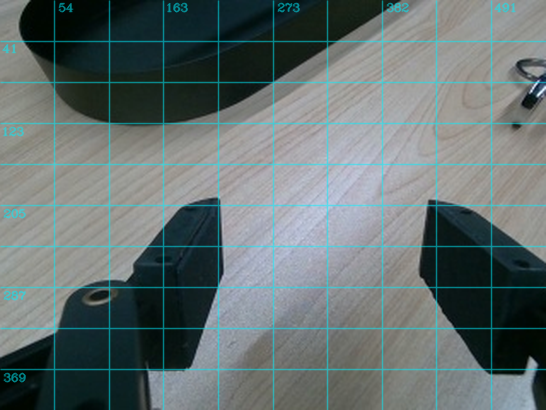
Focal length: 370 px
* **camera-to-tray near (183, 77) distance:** 6.9 inches
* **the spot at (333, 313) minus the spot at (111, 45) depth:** -4.6 inches
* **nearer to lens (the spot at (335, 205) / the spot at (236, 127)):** The spot at (335, 205)
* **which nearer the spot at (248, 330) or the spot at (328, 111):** The spot at (248, 330)
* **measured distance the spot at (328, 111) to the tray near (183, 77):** 2.9 inches
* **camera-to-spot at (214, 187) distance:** 6.5 inches
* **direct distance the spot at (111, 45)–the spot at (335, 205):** 7.4 inches
